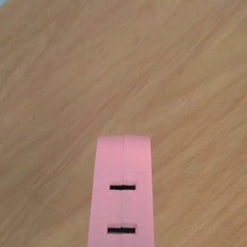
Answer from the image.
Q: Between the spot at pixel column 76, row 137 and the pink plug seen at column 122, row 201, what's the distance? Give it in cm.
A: around 16.8 centimeters
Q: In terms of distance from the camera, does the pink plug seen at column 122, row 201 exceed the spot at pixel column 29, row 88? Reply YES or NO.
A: NO
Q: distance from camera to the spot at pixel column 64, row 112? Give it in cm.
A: around 26.5 centimeters
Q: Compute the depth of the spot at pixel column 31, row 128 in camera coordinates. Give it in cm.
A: around 26.8 centimeters
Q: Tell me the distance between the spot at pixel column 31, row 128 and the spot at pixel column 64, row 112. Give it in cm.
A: around 2.9 centimeters
